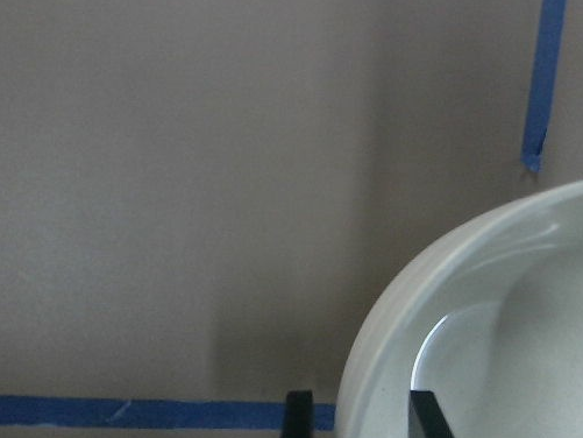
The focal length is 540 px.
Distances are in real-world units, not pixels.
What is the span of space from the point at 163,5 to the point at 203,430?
144 mm

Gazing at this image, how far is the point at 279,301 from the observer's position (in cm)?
19.0

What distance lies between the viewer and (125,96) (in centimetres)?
18.0

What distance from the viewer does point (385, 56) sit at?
0.192 meters

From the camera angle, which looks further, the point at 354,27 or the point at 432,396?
the point at 354,27

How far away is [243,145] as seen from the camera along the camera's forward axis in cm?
18.6

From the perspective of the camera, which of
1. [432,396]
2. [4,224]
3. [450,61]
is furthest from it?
[450,61]

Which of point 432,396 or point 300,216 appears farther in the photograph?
point 300,216

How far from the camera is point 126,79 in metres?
0.179

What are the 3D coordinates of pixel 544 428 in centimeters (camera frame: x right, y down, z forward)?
(9.7, 8.0, 20.1)

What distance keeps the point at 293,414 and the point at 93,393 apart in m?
0.078

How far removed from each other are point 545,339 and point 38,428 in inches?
7.23

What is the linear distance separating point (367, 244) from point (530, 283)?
0.214 ft

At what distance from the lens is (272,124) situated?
0.187 meters

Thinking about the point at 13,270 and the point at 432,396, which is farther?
the point at 13,270

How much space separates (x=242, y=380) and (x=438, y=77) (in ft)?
0.425

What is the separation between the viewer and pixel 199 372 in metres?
0.187

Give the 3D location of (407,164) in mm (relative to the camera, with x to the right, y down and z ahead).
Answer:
(42, -20, 196)

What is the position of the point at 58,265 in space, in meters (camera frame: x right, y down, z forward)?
(-0.075, 0.015, 0.179)

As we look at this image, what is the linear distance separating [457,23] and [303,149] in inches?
2.91

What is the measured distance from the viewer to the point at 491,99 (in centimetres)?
19.9

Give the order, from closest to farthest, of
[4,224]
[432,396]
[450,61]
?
[432,396], [4,224], [450,61]

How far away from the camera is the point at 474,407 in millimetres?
200
